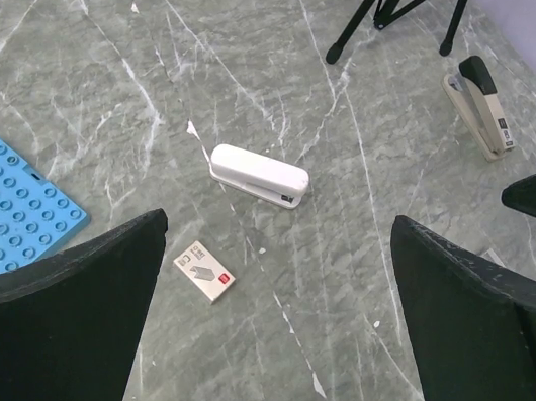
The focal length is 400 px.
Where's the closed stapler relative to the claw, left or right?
Left
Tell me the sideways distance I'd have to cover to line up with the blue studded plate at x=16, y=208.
Left by 243mm
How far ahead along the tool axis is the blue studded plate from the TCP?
116mm
